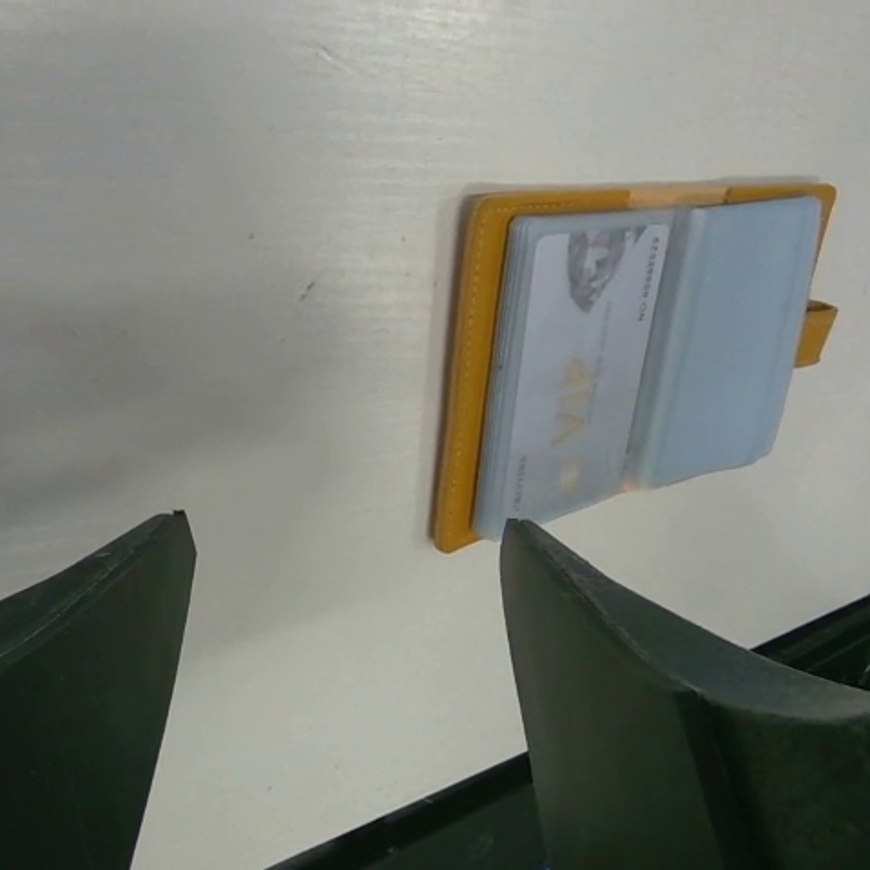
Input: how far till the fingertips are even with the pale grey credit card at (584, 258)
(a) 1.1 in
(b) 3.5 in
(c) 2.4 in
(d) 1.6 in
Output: b
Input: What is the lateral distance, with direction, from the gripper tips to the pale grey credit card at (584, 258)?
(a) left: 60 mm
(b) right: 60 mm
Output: b
